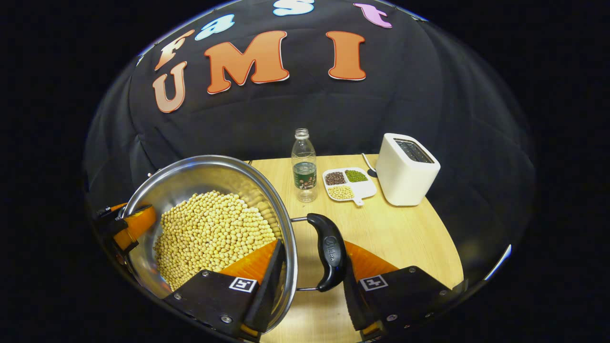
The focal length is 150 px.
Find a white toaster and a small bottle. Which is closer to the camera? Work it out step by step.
White toaster: at (407, 167), depth ≈ 30.5 cm
Small bottle: at (303, 153), depth ≈ 33.9 cm
Compare the depths: 30.5 < 33.9
Closer to the camera: white toaster
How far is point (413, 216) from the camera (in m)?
0.340
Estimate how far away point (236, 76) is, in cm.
42.9
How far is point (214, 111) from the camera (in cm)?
51.6
